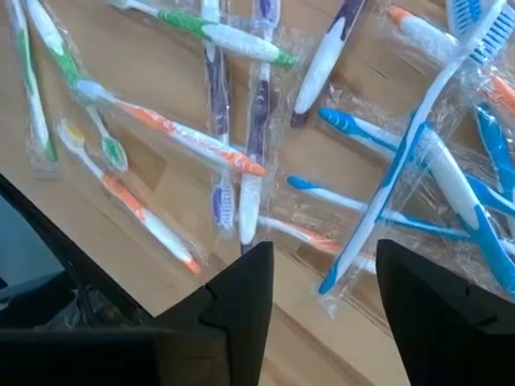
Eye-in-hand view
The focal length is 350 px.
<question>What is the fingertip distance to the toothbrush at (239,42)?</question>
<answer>0.161 metres</answer>
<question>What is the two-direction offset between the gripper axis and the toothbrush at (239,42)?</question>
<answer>0.047 metres left, then 0.067 metres up</answer>
